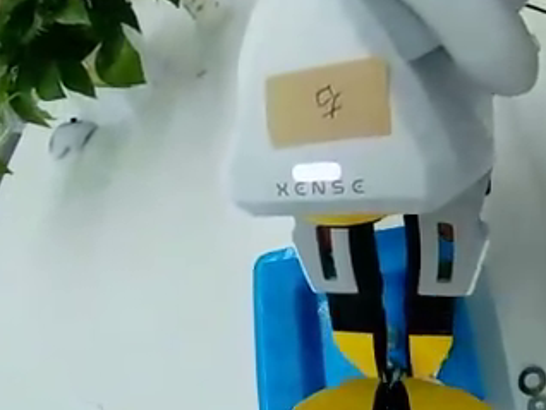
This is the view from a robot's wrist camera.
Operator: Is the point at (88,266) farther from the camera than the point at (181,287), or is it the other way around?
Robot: The point at (88,266) is the farther one.
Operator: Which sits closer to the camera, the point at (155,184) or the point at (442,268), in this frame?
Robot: The point at (442,268) is closest.
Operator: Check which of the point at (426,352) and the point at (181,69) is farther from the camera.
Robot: The point at (181,69), it's more distant.
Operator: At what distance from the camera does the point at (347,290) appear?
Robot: Roughly 15.7 cm from the viewpoint.
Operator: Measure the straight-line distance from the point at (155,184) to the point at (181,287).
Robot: That's roughly 13.9 cm.
